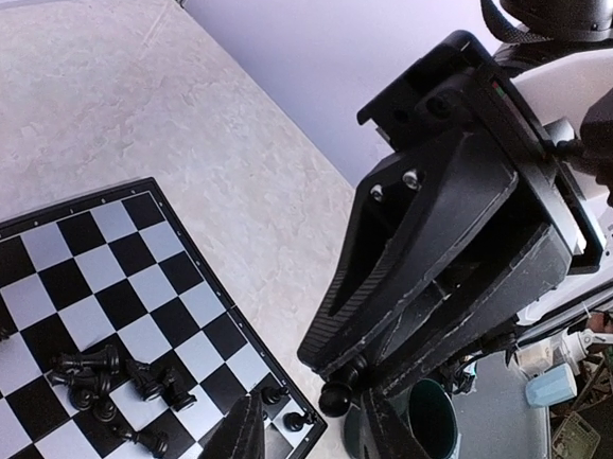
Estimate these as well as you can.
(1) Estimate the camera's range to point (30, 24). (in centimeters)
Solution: About 31.2 centimeters
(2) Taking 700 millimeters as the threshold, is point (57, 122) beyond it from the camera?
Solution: No
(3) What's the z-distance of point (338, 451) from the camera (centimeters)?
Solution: About 32.3 centimeters
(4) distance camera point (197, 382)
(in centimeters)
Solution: About 25.7 centimeters
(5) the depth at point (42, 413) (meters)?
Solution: About 0.169 meters
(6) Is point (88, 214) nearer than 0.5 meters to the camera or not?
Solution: Yes
